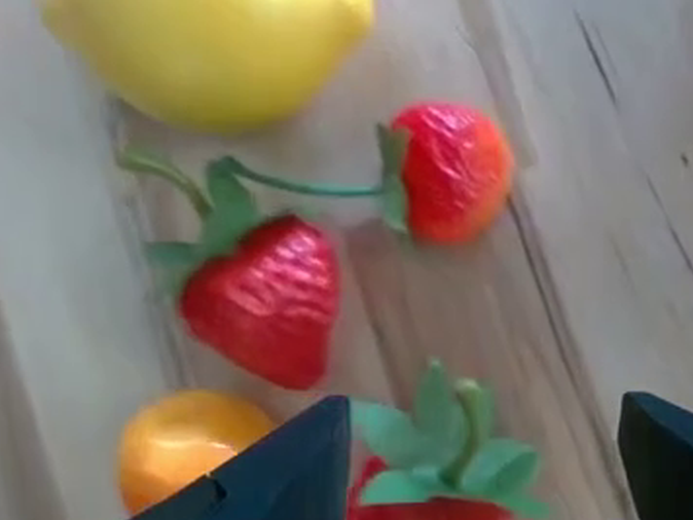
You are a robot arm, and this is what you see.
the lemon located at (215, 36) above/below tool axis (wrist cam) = up 6.1 cm
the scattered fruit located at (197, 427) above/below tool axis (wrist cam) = down 0.5 cm
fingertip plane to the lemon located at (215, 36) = 1.4 cm
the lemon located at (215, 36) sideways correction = left 4.6 cm
